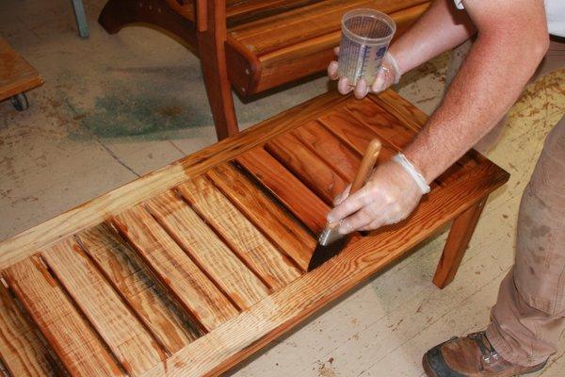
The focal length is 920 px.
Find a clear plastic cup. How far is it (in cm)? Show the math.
Location: (363, 44)
Edge pixels: (351, 85), (374, 10)
Apparent size = √((374 - 351)² + (85 - 10)²) = 78 px
Actual size ≈ 11.9 cm
Depth = focal length · actual size / apparent size = 920 · 11.9 / 78 = 140.4 cm
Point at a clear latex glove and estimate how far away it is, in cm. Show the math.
Location: (378, 200)
Edge pixels: (329, 221), (414, 181)
Apparent size = √((414 - 329)² + (221 - 181)²) = 94 px
Actual size ≈ 12.3 cm
Depth = focal length · actual size / apparent size = 920 · 12.3 / 94 = 120.4 cm
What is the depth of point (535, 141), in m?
1.961
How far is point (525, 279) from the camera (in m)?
1.320
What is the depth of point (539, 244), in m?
1.278
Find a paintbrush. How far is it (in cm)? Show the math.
Location: (331, 229)
Edge pixels: (309, 270), (379, 140)
Apparent size = √((379 - 309)² + (270 - 140)²) = 148 px
Actual size ≈ 20.3 cm
Depth = focal length · actual size / apparent size = 920 · 20.3 / 148 = 126.2 cm
